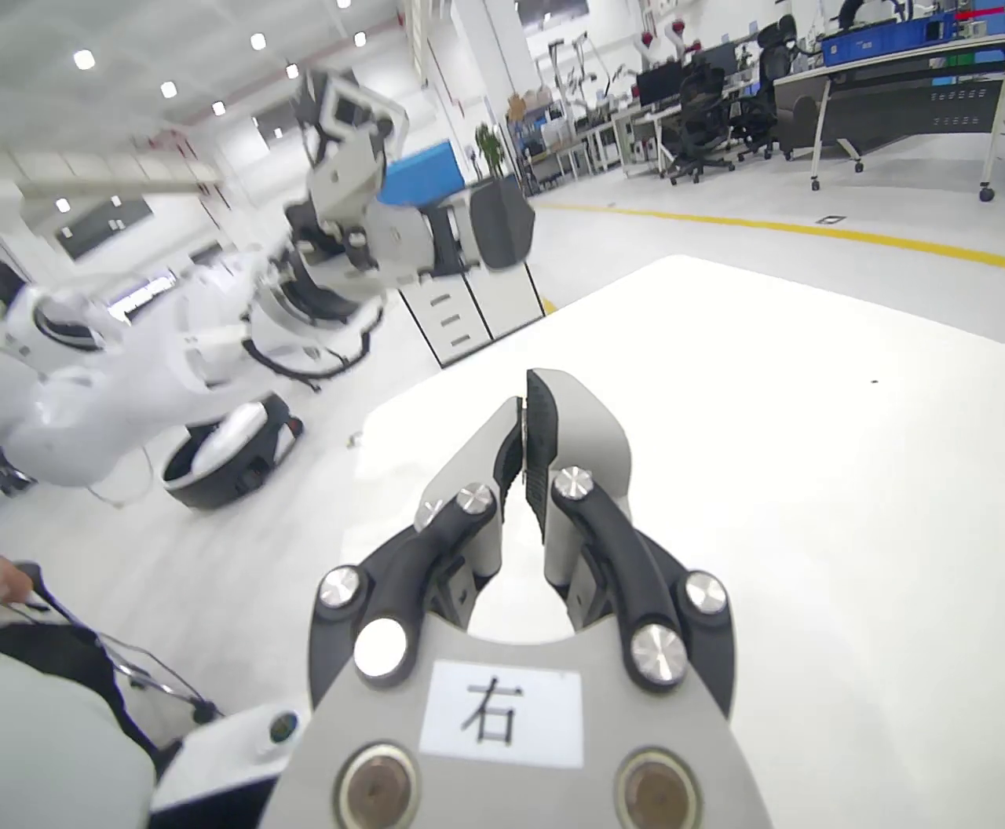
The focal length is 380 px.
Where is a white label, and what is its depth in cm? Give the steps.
Position in the image: (483, 712)
Endpoints: (426, 707), (582, 721)
Size in pixels = √((582 - 426)² + (721 - 707)²) = 157 px
Physical size ≈ 2.3 cm
Distance from the camera = focal length · physical size / size in pixels = 380 · 2.3 / 157 = 5.6 cm
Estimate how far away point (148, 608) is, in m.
1.738
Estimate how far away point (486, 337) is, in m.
2.249
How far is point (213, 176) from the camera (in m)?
5.037
